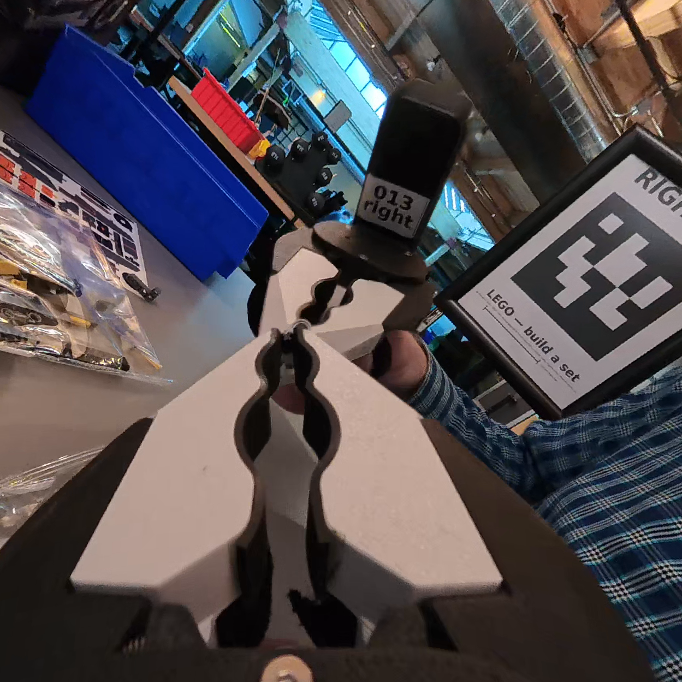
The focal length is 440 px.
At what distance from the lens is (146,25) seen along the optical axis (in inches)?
135.95

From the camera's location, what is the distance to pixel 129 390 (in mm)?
287

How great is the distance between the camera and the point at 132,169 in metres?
0.502

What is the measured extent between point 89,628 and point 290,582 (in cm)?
26.6

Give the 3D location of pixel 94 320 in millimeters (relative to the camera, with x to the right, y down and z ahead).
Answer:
(-179, -14, 299)

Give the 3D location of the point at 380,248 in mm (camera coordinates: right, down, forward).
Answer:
(20, -53, 273)

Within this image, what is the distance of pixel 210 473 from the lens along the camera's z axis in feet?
0.253

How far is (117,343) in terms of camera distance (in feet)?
0.996

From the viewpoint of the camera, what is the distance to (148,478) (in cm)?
7.5

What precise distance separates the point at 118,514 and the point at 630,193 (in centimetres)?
69.0

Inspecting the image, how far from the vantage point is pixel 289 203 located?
1804 mm

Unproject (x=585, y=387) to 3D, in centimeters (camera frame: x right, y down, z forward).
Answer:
(29.9, 6.3, 58.9)

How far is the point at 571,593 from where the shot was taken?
0.064 meters

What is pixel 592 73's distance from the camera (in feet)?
13.224

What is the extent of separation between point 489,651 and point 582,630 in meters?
0.013
